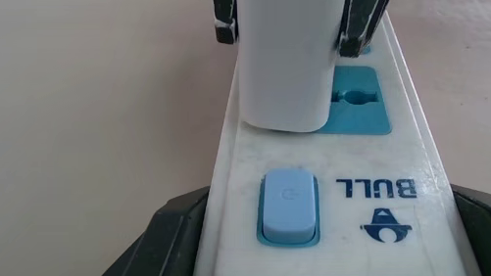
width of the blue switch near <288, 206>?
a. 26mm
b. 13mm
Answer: b
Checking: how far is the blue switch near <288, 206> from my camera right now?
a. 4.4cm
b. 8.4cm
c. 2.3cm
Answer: b
